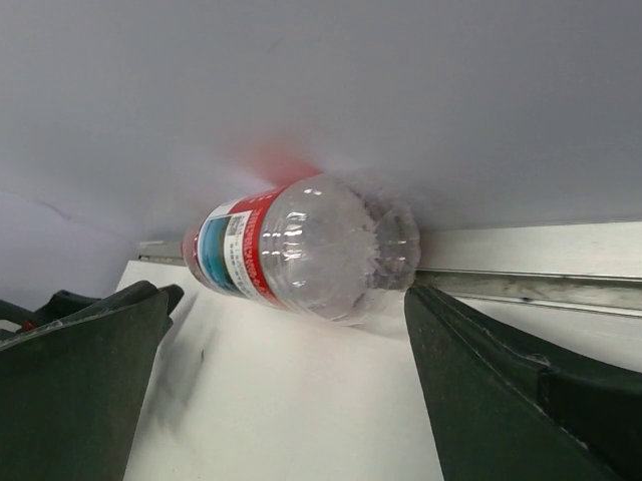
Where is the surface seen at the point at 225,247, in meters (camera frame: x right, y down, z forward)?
(-0.051, 0.003, 0.227)

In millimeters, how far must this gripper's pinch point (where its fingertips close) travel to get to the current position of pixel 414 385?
68

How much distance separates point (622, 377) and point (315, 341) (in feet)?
0.553

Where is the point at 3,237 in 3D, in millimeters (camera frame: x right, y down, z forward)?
(-539, -4, 691)

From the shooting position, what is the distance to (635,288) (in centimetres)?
14.4

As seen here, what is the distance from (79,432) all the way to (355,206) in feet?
0.463

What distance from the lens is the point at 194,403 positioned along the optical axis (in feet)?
1.050

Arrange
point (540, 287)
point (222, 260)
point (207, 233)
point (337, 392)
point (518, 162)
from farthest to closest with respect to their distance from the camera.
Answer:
point (207, 233)
point (222, 260)
point (337, 392)
point (540, 287)
point (518, 162)

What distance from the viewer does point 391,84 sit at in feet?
0.412

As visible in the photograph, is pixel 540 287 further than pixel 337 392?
No

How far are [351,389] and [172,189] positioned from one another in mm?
221

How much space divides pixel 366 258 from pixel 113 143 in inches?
7.46

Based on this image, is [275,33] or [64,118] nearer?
[275,33]

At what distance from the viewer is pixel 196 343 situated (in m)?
0.369

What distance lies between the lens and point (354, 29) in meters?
0.110

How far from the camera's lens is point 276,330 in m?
0.273

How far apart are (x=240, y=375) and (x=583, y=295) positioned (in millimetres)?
206

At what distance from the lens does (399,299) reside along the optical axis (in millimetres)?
200

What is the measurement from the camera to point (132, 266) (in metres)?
0.740

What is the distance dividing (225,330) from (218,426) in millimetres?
76

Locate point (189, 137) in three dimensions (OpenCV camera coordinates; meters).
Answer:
(-0.069, -0.053, 0.220)

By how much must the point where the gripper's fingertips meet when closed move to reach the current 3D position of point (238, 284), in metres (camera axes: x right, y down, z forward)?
(-0.030, 0.005, 0.075)

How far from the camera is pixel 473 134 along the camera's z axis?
0.135 m

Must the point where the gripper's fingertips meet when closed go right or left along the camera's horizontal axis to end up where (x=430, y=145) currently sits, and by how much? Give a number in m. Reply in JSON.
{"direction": "right", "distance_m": 0.050}

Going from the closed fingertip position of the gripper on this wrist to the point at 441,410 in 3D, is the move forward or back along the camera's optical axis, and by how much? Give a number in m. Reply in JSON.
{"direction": "back", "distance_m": 0.031}

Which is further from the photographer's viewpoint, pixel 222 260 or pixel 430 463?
pixel 222 260

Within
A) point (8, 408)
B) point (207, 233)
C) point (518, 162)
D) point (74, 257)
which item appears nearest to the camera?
point (8, 408)
